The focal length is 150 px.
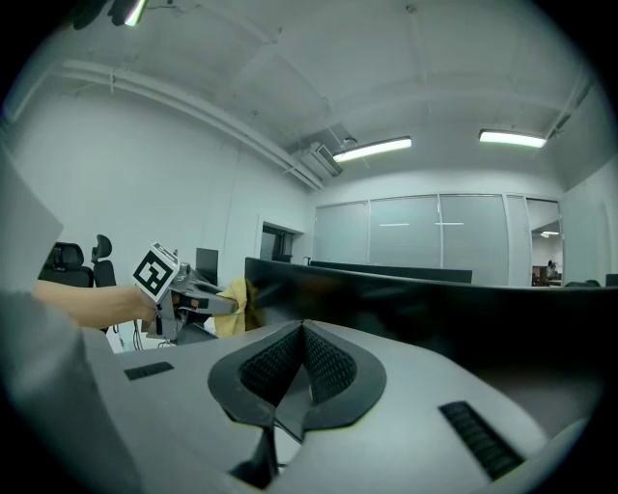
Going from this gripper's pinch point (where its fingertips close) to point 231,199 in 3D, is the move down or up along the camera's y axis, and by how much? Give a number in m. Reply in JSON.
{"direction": "up", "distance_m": 0.754}

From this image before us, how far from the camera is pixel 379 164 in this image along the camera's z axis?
242.1 cm

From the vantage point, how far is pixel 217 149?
1684 millimetres

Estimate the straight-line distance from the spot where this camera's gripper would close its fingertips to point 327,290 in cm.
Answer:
5.2

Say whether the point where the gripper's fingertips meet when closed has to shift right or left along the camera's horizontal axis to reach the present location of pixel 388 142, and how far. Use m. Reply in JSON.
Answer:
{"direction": "right", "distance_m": 1.110}

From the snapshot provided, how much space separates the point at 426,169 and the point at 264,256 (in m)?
3.439

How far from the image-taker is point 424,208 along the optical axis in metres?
1.945

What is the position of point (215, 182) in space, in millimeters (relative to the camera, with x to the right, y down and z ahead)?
(-1262, -891, 1734)

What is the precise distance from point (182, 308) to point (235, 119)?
7.300 feet

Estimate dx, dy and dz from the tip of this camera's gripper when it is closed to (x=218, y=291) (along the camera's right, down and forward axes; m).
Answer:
(-0.178, 0.041, 0.165)

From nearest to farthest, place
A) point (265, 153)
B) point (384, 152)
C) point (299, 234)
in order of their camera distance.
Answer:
point (265, 153) < point (384, 152) < point (299, 234)

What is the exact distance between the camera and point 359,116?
192.3 centimetres

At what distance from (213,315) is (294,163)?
264.3 centimetres

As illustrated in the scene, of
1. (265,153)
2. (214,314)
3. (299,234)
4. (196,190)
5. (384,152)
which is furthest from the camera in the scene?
(299,234)

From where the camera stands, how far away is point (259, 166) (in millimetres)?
2275

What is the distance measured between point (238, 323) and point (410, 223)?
263.2cm

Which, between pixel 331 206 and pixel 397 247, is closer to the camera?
pixel 397 247

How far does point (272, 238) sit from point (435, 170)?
3.347 m

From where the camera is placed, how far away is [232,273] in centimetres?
199.4

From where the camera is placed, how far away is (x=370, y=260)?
95.60 inches

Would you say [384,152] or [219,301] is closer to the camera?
[219,301]

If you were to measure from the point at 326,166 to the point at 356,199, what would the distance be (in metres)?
0.881

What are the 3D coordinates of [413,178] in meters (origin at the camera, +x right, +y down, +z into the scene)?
(1.840, -1.194, 2.050)

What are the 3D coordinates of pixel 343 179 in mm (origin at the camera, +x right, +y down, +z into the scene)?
(761, -1414, 2862)

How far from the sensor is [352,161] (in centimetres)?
274.5

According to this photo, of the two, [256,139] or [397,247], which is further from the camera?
[397,247]

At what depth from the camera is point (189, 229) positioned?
151.6 cm
